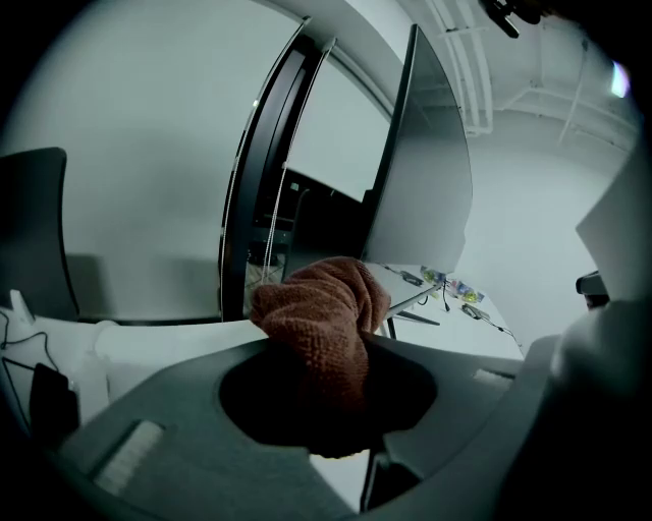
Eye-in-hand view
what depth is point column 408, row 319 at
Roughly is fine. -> 41 centimeters
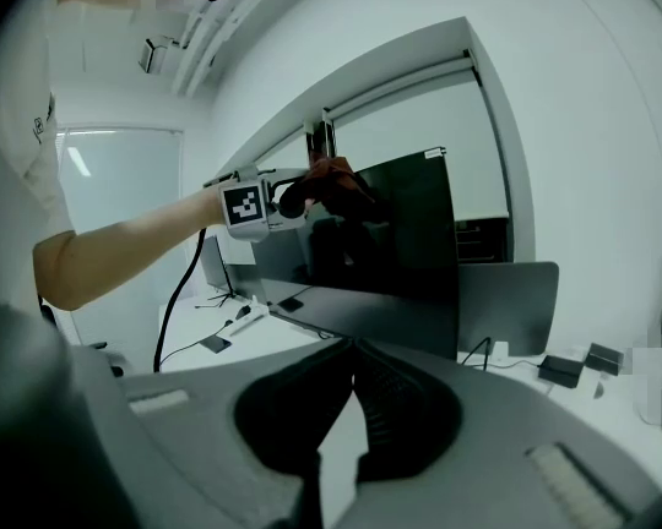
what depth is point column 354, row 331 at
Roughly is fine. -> 42 centimeters
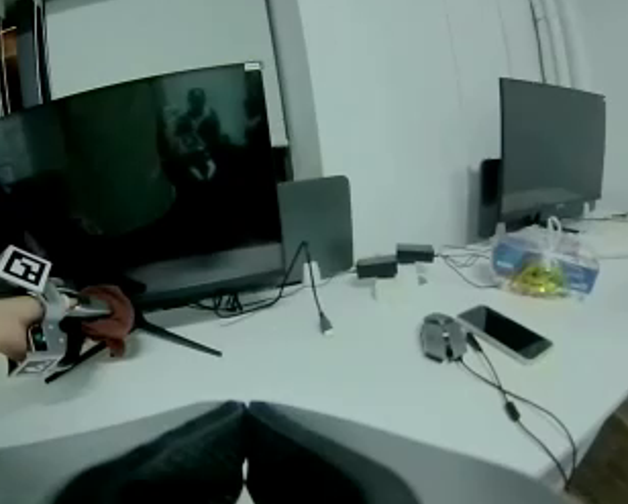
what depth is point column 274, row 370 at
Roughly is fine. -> 47 centimeters
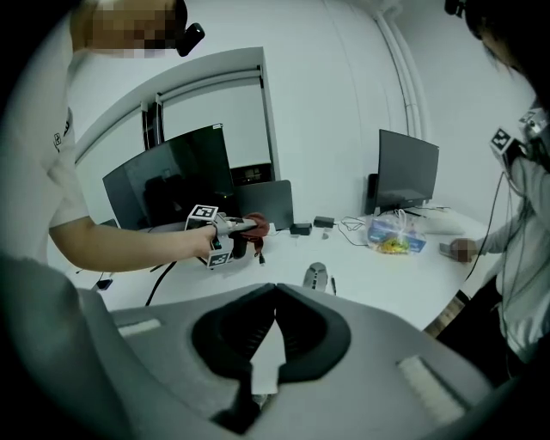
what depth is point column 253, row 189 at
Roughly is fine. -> 57 centimeters
